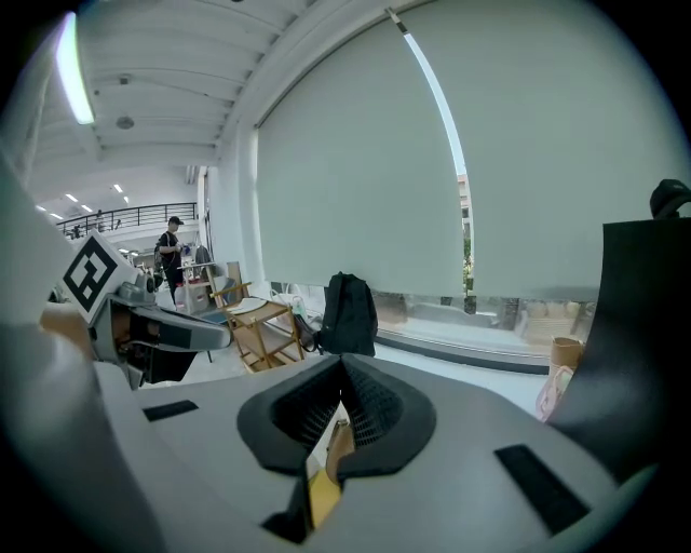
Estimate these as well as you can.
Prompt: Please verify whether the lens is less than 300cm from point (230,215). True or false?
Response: true

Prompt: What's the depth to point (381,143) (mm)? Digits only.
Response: 682

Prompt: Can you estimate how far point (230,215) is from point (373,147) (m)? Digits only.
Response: 1.789

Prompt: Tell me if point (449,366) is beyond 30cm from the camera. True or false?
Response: true

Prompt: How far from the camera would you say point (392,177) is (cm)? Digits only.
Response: 69.9

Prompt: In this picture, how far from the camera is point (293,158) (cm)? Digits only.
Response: 108.5

